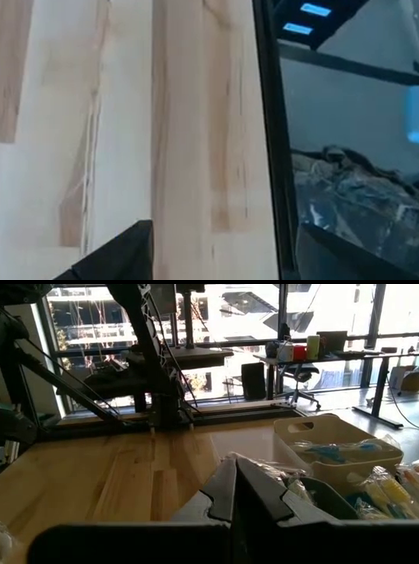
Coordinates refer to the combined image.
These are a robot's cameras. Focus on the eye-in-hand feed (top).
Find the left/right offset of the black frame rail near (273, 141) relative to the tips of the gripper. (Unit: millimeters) Right by 54 mm
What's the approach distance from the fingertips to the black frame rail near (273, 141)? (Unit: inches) 7.7 in
